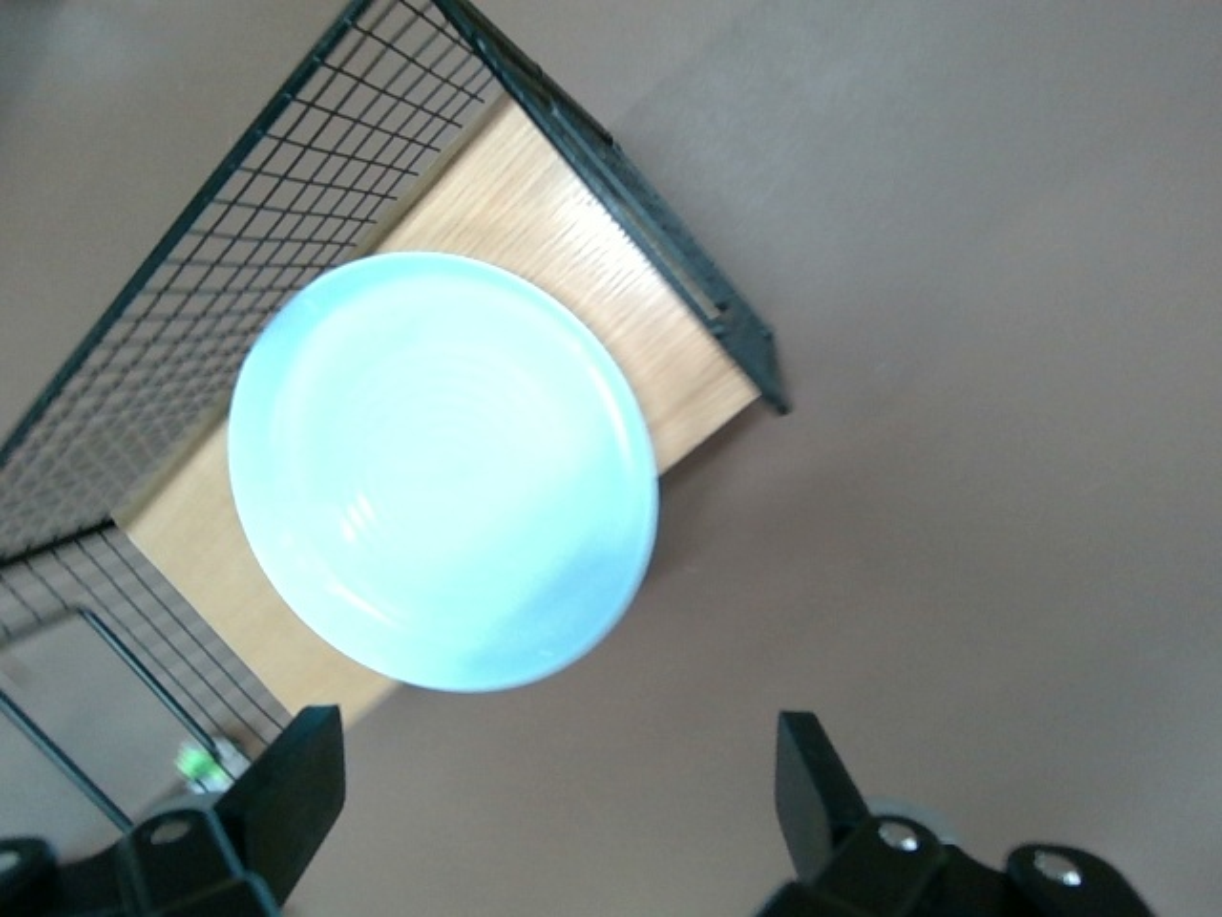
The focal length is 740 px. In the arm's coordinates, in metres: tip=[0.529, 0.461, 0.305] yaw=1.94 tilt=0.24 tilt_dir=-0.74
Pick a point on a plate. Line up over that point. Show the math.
Plate: pixel (443, 472)
Going straight down, the gripper lands at: (701, 447)
Offset right in the image ~ -0.097 m
Offset up in the image ~ 0.019 m, after correcting for the viewing angle (in raw pixels, the point is below the landing spot)
Image right, in the arm's axes = (cos(yaw), sin(yaw)) = (cos(1.94), sin(1.94)) = (-0.361, 0.933)
Image up, in the arm's axes = (-sin(yaw), cos(yaw)) = (-0.933, -0.361)
Move = offset right * image right + offset up * image up = -0.097 * (-0.361, 0.933) + 0.019 * (-0.933, -0.361) = (0.017, -0.097) m
Goal = tip + move = (0.529, 0.461) + (0.017, -0.097) = (0.546, 0.364) m
Length of the move = sqrt(0.017**2 + (-0.097)**2) = 0.098 m
Lined up before the move (within 0.02 m)? 0.098 >= 0.02, so no
